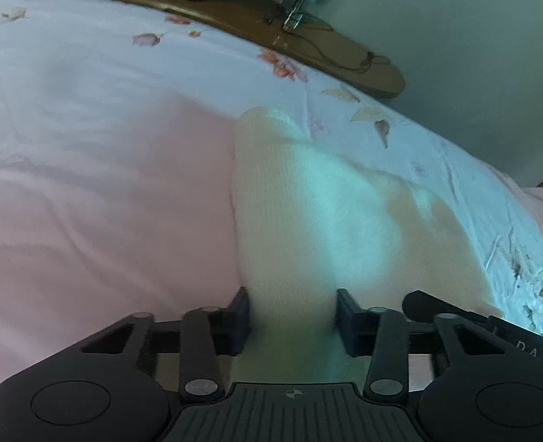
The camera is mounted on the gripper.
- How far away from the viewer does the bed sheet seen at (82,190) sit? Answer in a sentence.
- The range from the camera to the bed sheet seen at (82,190) is 0.159 m.
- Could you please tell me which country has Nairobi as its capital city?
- Kenya
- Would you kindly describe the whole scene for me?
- The view looks down at a pale cloth surface with a scattered floral pattern, with a plain whitish fabric item in the middle. A brown surface with a thin dark cable on it can be seen along the top, and the upper right corner is a plain grey-green.
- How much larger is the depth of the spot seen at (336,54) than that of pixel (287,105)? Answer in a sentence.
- Taking pixel (287,105) as the reference, the spot seen at (336,54) is farther away by 0.463 m.
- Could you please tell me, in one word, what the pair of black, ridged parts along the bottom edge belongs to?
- Gripper
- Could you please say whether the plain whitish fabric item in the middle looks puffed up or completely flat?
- Puffed up
